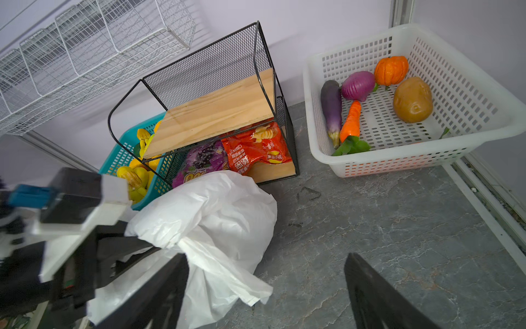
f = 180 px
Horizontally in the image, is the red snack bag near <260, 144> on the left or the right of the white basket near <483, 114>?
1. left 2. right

1

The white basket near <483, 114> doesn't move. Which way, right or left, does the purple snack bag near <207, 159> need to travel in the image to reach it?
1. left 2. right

2

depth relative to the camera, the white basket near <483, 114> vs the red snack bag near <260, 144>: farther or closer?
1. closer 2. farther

1

